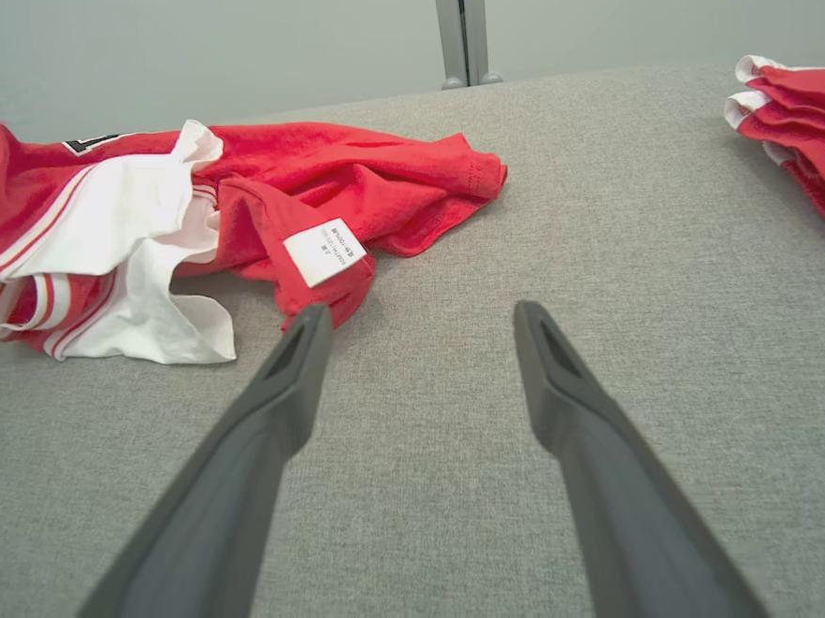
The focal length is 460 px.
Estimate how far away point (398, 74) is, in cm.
81.7
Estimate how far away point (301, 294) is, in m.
0.21
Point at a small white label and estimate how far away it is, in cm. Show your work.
Pixel: (324, 247)
Edges: (296, 265), (351, 234)
Span in the image = √((351 - 296)² + (265 - 234)²) = 63 px
Physical span ≈ 3.2 cm
Depth = focal length · physical span / span in the image = 460 · 3.2 / 63 = 23.4 cm
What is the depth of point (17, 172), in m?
0.29
